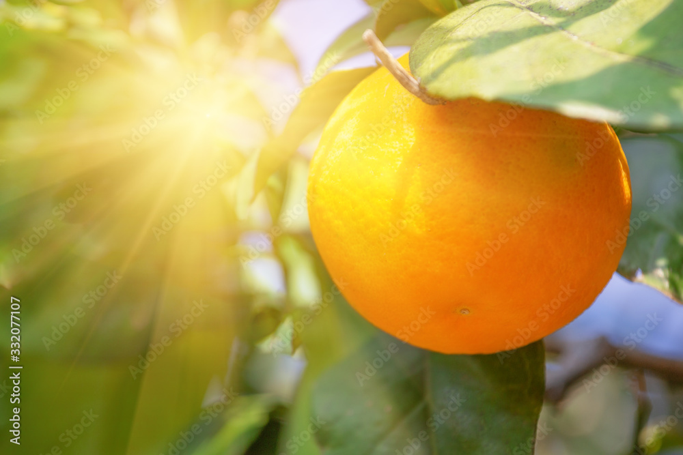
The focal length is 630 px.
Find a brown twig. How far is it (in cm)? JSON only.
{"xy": [397, 69], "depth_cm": 11.6}
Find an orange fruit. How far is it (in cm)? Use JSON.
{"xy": [466, 215], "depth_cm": 13.0}
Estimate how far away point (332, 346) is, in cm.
19.2
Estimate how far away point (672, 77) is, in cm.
9.6
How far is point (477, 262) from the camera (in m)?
0.133
